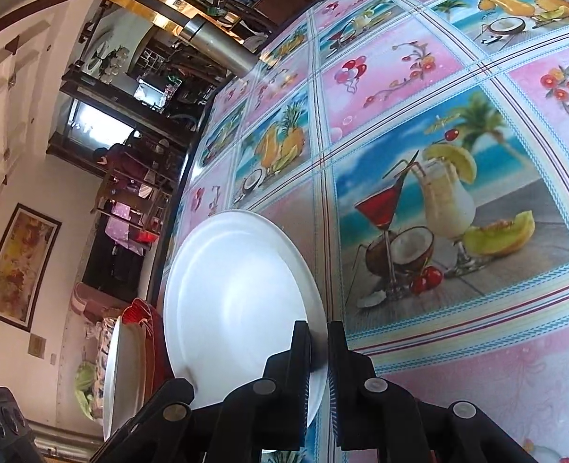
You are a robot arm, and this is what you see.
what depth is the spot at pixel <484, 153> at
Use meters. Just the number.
0.122
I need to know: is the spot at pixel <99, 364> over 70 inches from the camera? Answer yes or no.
Yes
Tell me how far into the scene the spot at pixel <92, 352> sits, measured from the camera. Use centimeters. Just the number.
323.0
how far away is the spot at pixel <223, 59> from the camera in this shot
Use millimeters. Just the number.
545
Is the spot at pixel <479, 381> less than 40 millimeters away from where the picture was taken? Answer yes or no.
No
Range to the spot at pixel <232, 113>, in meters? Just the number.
0.494
